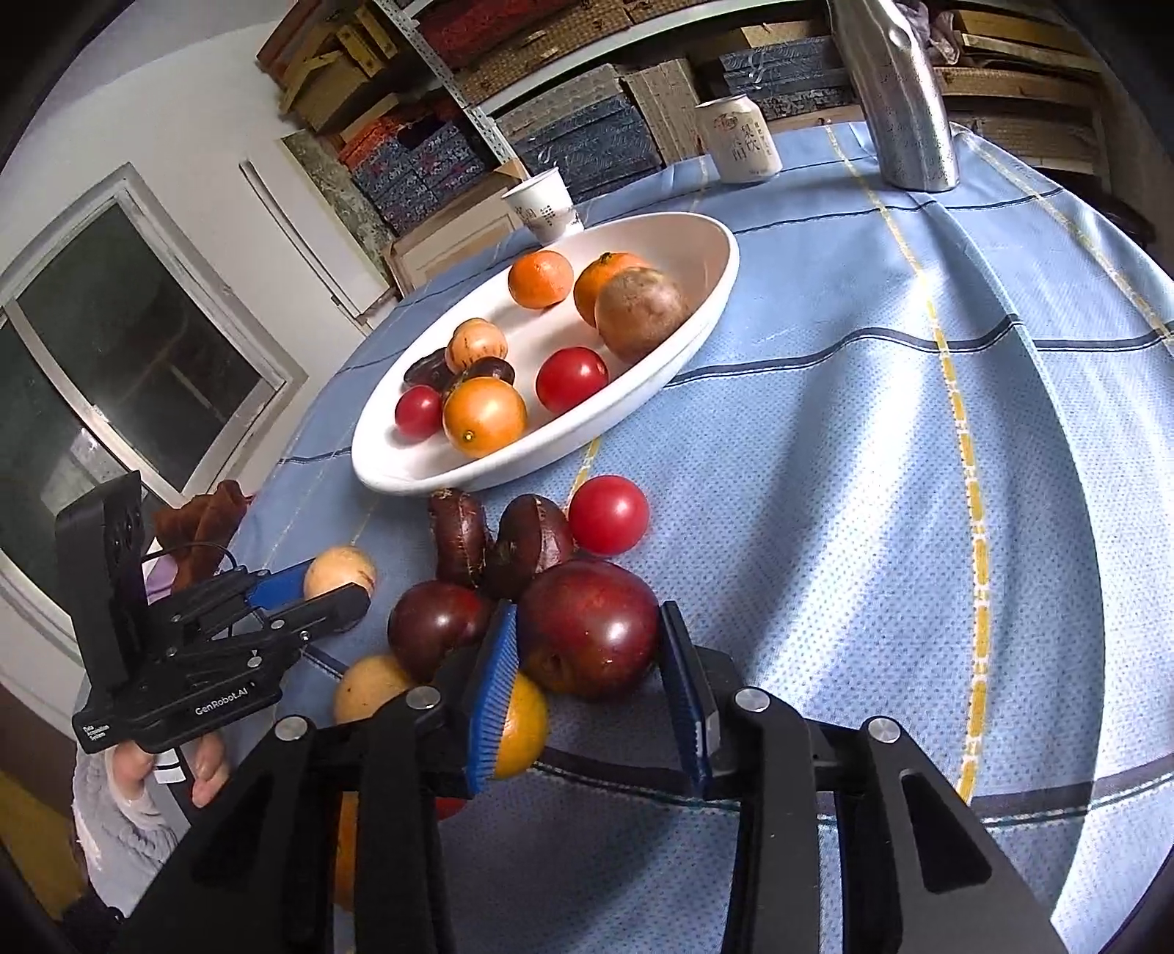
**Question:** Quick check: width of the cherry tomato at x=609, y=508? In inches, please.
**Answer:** 1.0 inches

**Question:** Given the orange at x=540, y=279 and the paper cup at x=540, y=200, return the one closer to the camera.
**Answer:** The orange

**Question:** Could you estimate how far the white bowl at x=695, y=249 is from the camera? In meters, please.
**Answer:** 0.232 meters

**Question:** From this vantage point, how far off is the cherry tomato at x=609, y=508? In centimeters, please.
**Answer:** 14.4 centimeters

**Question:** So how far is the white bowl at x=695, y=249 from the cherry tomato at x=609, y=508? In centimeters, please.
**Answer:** 18.2 centimeters

